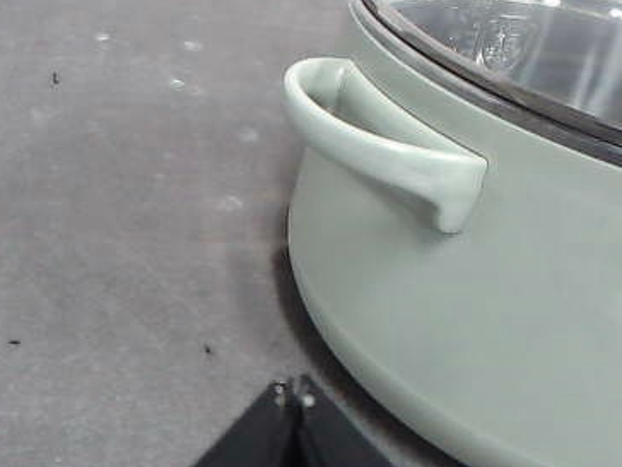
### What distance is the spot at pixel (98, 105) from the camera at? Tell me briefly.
0.479 m.

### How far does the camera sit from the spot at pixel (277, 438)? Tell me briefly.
The spot at pixel (277, 438) sits about 0.105 m away.

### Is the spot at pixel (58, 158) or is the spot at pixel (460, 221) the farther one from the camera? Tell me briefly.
I think the spot at pixel (58, 158).

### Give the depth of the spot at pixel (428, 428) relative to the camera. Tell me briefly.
The spot at pixel (428, 428) sits about 0.281 m away.

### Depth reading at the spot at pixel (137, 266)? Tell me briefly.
Roughly 0.359 m from the viewpoint.

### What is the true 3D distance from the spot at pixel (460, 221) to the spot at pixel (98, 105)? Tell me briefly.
It comes to 0.309 m.

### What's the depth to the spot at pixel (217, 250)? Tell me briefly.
The depth is 0.379 m.

